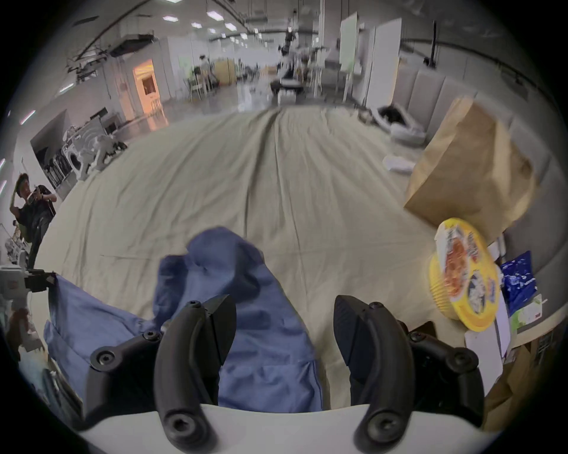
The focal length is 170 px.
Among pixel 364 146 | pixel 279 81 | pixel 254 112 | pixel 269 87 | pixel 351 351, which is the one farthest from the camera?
pixel 269 87

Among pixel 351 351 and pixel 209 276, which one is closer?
pixel 351 351

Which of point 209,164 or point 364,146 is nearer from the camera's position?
point 209,164

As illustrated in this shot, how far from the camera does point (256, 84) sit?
403.6cm

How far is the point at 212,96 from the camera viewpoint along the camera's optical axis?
3.575 m

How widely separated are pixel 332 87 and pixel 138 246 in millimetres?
5353

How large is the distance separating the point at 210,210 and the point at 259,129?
0.359 meters

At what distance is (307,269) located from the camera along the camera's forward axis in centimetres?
21.2

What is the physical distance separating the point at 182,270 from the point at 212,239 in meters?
0.064

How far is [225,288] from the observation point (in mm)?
179

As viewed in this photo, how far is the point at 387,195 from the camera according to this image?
0.968 feet

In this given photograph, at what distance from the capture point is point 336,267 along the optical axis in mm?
212

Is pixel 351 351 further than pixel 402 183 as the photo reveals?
No

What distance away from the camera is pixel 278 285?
0.198 meters

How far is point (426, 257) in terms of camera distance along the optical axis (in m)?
0.214

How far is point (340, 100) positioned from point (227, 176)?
12.523 ft

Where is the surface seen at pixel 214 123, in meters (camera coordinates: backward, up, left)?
(-0.562, 0.419, 0.279)

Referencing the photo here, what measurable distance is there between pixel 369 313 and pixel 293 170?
1.018ft

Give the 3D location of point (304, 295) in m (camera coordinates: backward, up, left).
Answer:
(-0.192, -0.082, -0.025)

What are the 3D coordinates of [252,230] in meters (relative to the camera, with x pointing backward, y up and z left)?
(-0.248, -0.005, 0.046)

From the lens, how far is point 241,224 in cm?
25.4

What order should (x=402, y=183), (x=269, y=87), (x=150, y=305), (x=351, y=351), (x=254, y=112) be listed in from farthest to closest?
(x=269, y=87)
(x=254, y=112)
(x=402, y=183)
(x=150, y=305)
(x=351, y=351)

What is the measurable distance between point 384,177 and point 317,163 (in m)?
0.157
